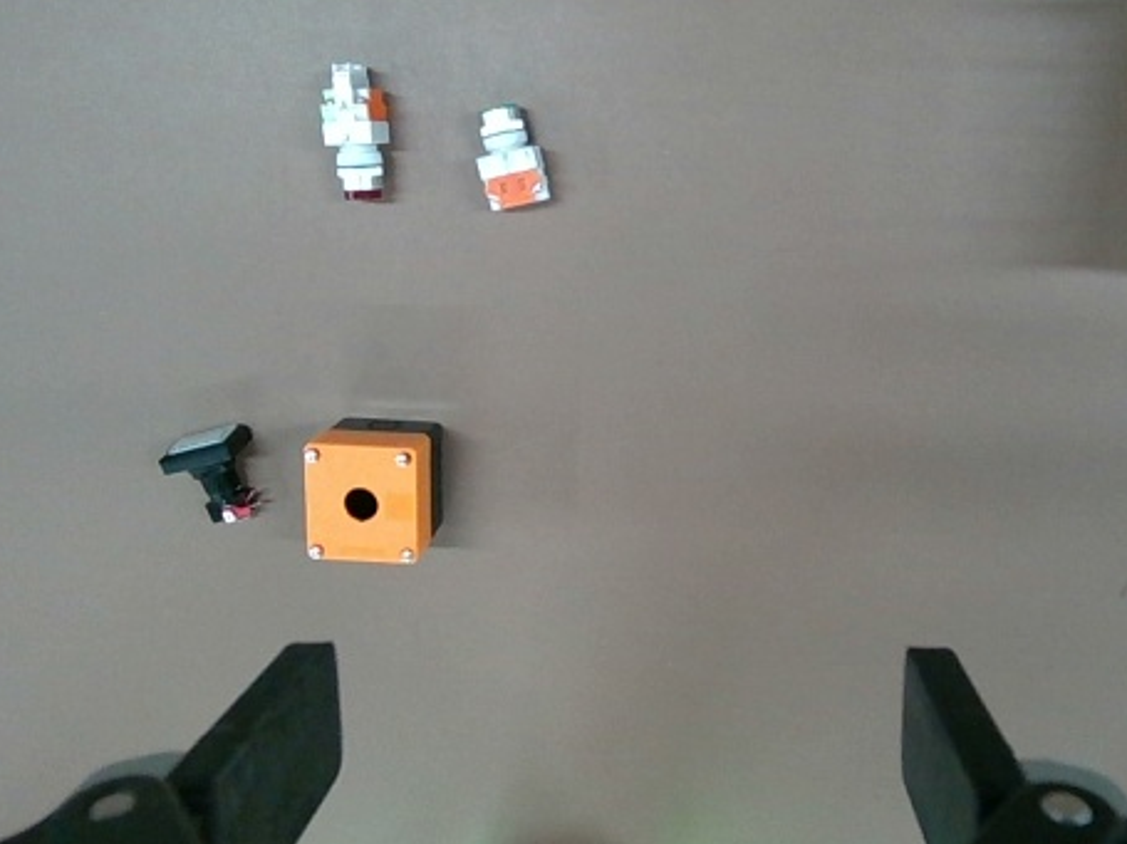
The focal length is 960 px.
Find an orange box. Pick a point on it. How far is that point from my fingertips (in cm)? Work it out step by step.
Where the fingertips would meet: at (621, 702), depth: about 16.4 cm
Orange box: at (372, 471), depth: about 60.0 cm
Ahead = object depth - fingertip depth = 60.0 - 16.4 = 43.6 cm
Right of the fingertips: about -18.3 cm
Down from the fingertips: about 2.0 cm
Distance = sqrt(ahead^2 + right^2 + down^2) = sqrt(43.6^2 + (-18.3)^2 + 2.0^2) = 47.3 cm
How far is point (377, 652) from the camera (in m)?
0.690
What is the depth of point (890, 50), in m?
0.608
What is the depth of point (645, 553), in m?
0.672
